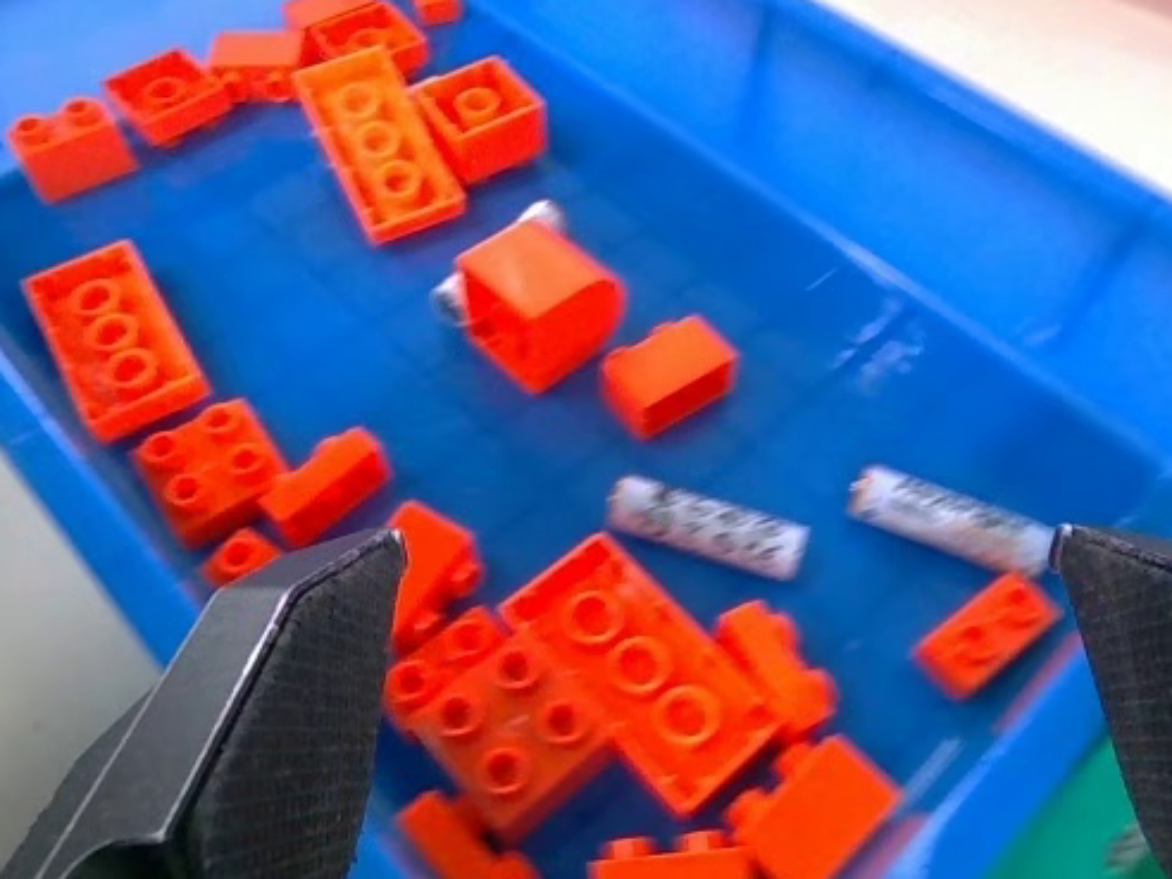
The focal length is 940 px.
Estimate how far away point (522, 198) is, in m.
0.278
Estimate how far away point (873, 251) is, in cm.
26.1
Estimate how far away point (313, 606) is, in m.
0.077
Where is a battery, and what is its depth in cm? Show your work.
Pixel: (713, 530)
Edges: (610, 496), (801, 556)
Size in the image = √((801 − 610)² + (556 − 496)²) = 200 px
Physical size ≈ 4.5 cm
Depth = focal length × physical size / size in the image = 940 × 4.5 / 200 = 21.1 cm
